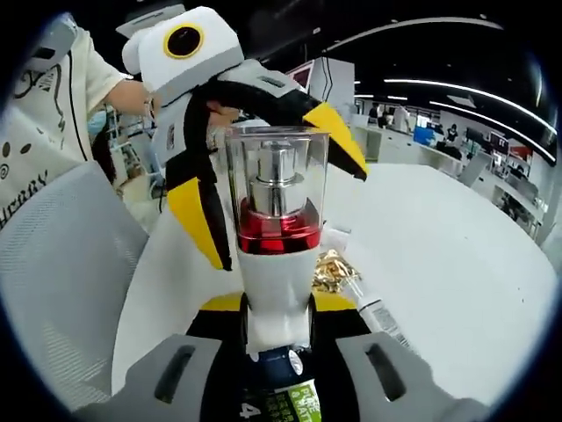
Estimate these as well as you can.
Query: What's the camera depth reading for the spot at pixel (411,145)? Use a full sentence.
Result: From the lens, the spot at pixel (411,145) is about 1.836 m away.
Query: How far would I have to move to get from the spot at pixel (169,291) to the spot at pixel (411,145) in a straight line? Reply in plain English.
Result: Straight-line distance, the spot at pixel (169,291) to the spot at pixel (411,145): 2.656 m.
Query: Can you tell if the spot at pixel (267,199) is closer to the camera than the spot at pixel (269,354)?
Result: Yes.
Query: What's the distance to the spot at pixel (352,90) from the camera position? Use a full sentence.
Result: The camera depth at the spot at pixel (352,90) is 3.362 m.
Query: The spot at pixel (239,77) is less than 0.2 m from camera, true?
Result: Yes.
